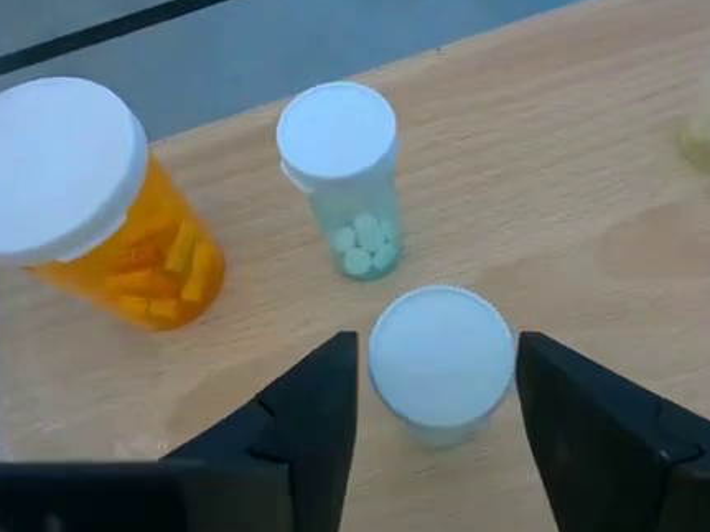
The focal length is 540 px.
Input: The surface at (x=613, y=2) is how far from the camera (centimetres)? Number only.
Output: 20.2
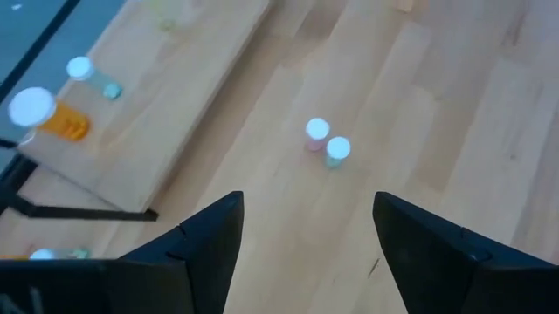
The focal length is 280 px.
Input: The surface at (x=162, y=18) is how far from the camera (centimetres)? Number only.
Output: 40.1
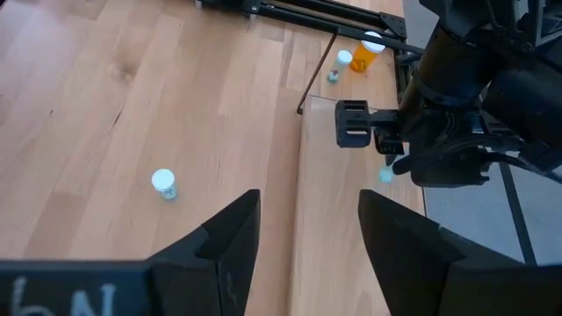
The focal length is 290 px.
Input: The surface at (x=338, y=60) is how far from the camera (centimetres)? Number only.
Output: 50.1
